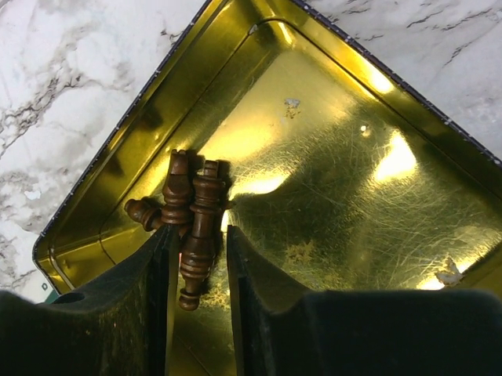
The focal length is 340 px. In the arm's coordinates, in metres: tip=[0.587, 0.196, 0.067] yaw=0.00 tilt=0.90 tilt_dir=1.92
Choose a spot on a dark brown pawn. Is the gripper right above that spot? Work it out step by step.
Dark brown pawn: at (198, 252)
Where the gripper would land: (232, 221)
Gap right in the image ≈ -0.013 m
Gap up in the image ≈ -0.015 m
Image right, in the arm's axes = (cos(yaw), sin(yaw)) = (cos(0.00), sin(0.00)) = (1.000, 0.000)
Image up, in the arm's axes = (-sin(yaw), cos(yaw)) = (0.000, 1.000)
Move = gap right · image right + gap up · image up = -0.013 · (1.000, 0.000) + (-0.015) · (0.000, 1.000) = (-0.013, -0.015) m
Target = tip + move = (0.587, 0.196) + (-0.013, -0.015) = (0.574, 0.181) m
Length of the move = √((-0.013)² + (-0.015)²) = 0.01985 m
Lined up (within 0.02 m)? 0.01985 < 0.02, so yes
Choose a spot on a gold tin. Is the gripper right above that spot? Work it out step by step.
Gold tin: at (372, 195)
Where the gripper would land: (232, 221)
Gap right in the image ≈ 0.068 m
Gap up in the image ≈ 0.015 m
Image right, in the arm's axes = (cos(yaw), sin(yaw)) = (cos(0.00), sin(0.00)) = (1.000, 0.000)
Image up, in the arm's axes = (-sin(yaw), cos(yaw)) = (0.000, 1.000)
Move = gap right · image right + gap up · image up = 0.068 · (1.000, 0.000) + 0.015 · (0.000, 1.000) = (0.068, 0.015) m
Target = tip + move = (0.587, 0.196) + (0.068, 0.015) = (0.655, 0.211) m
Length of the move = √(0.068² + 0.015²) = 0.070 m
Lined up (within 0.02 m)? 0.070 ≥ 0.02, so no
